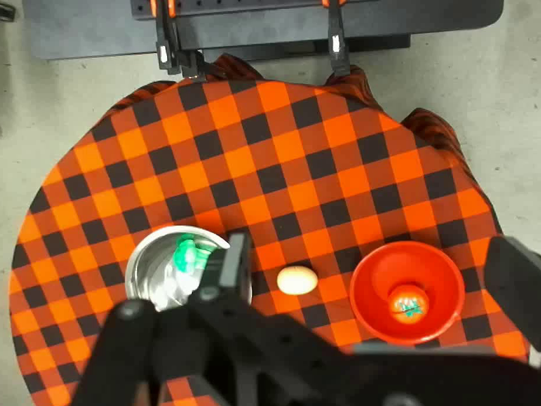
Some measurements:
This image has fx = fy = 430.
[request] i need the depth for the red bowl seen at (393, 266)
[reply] 674 mm
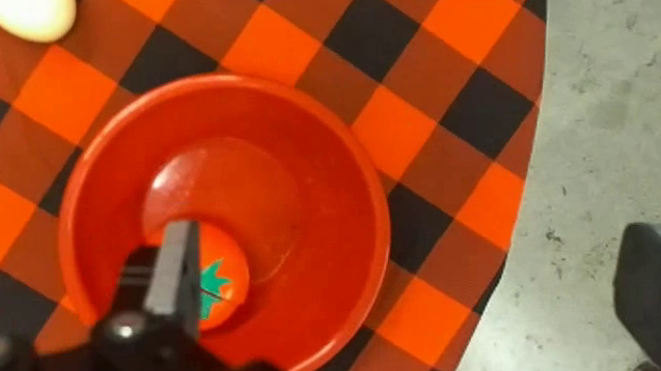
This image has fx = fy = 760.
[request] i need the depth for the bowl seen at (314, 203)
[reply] 419 mm
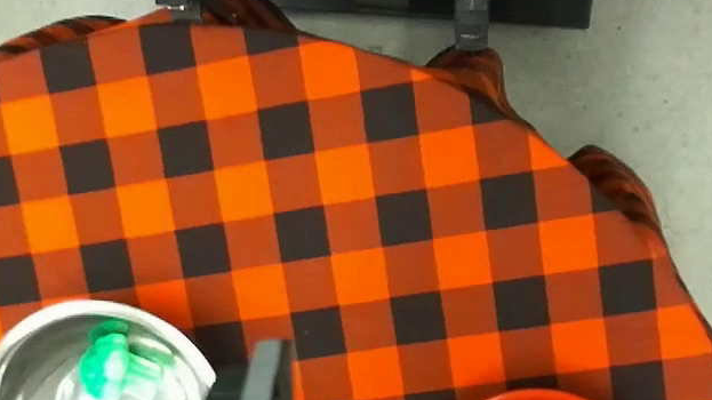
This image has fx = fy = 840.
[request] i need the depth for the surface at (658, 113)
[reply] 1355 mm
